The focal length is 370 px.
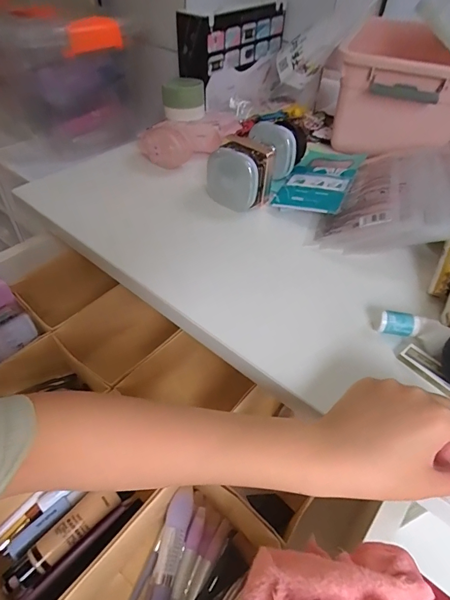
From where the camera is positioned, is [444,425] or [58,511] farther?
[58,511]

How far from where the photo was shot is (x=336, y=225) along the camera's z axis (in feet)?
1.479

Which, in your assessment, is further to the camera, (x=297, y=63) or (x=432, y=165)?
(x=297, y=63)

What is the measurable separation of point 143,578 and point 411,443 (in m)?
0.291

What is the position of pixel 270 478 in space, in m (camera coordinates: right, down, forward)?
(0.030, 0.116, 0.241)

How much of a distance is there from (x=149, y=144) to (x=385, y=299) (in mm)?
405

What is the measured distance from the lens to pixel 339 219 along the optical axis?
45.5 cm

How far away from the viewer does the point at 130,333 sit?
571mm

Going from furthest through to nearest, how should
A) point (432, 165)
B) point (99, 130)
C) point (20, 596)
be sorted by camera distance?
point (99, 130) → point (432, 165) → point (20, 596)

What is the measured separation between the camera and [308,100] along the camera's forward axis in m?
0.704

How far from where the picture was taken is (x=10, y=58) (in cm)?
54.9

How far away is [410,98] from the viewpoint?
486mm

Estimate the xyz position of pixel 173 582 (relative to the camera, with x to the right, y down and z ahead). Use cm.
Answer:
(-4.7, 25.8, 33.8)

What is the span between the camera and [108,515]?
0.366m

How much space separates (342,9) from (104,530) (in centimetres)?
81.3

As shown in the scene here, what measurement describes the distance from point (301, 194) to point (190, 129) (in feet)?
0.692

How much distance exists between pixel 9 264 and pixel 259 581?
0.466m

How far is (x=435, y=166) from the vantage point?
1.546ft

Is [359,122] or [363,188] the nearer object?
[363,188]

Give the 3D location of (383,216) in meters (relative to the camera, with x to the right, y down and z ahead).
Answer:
(0.176, -0.093, 0.413)

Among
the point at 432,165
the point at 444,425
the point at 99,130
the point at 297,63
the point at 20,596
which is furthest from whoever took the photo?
the point at 99,130

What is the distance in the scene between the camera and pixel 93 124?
0.655 m

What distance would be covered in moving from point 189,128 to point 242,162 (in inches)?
7.20
